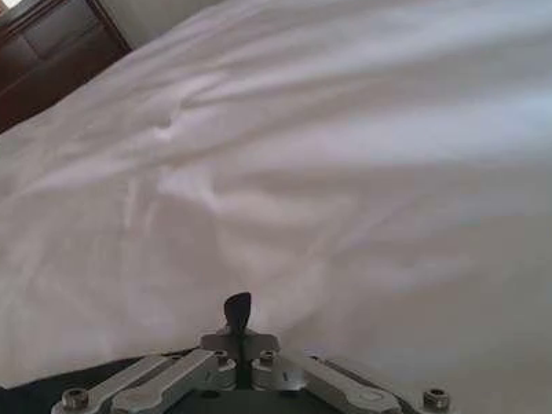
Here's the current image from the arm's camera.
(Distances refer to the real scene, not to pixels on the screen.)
Any idea how far the point at x=99, y=117 is from the point at x=117, y=98? Reply in plain English.
Roughly 6.5 cm in a straight line.
Quick check: how far is the point at x=127, y=127 from the point at x=317, y=150? Reply in plain English.
approx 38.6 cm
What's the range from the camera to the point at x=193, y=246? Reply in plain English.
It's roughly 36.1 cm from the lens.
Distance from camera: which is greater, the point at x=127, y=127 or the point at x=117, y=98? Reply in plain English.
Probably the point at x=117, y=98.
Out of the point at x=130, y=24 and the point at x=65, y=41, which one is the farther away? Reply in plain English.
I think the point at x=130, y=24.
From the camera, how far is the point at x=99, y=117? Reply in plain English.
80.0 cm, roughly.
